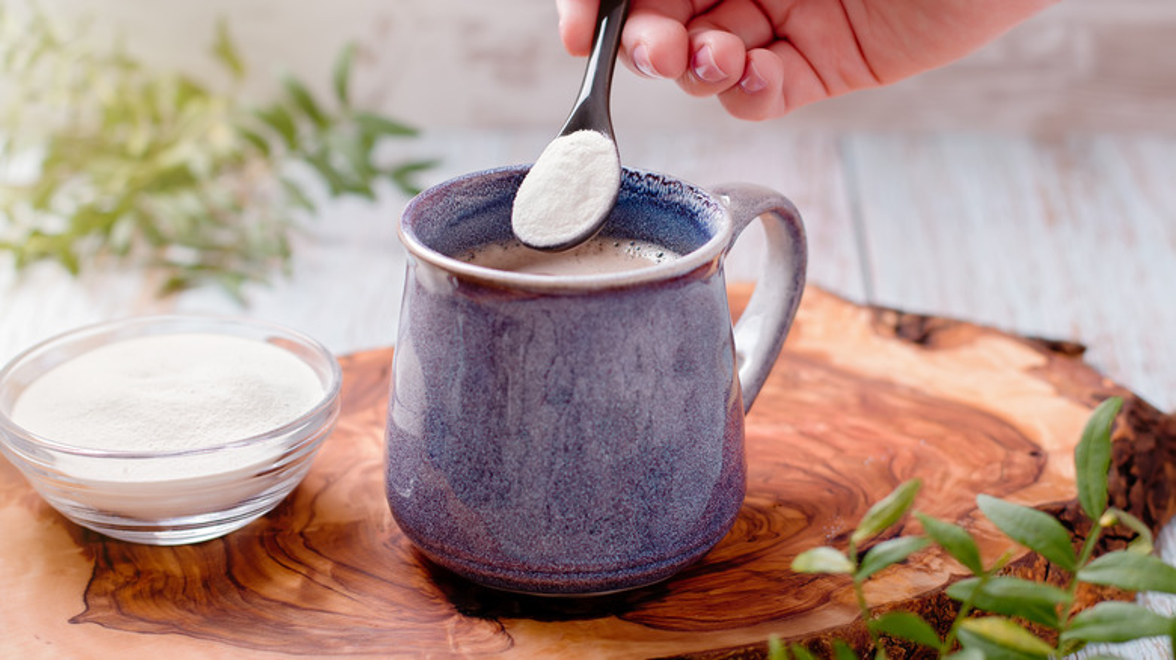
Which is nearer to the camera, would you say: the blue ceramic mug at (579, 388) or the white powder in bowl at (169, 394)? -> The blue ceramic mug.
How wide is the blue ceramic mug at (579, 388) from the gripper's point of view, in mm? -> ~116 mm.
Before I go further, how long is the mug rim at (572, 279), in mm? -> ~82 mm.
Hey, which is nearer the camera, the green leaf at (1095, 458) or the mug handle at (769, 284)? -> The green leaf.
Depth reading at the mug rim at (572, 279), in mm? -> ~448 mm.
